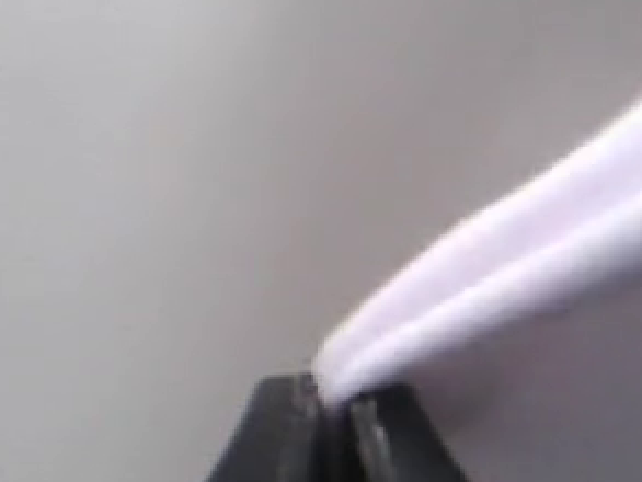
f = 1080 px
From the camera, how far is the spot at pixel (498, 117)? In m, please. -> About 0.682 m
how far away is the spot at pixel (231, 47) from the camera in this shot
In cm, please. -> About 61.2 cm
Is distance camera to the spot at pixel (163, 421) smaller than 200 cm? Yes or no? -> Yes
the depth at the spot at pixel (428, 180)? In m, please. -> About 0.696 m
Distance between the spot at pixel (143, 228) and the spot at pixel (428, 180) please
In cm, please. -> About 18.5 cm
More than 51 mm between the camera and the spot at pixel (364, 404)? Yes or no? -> Yes
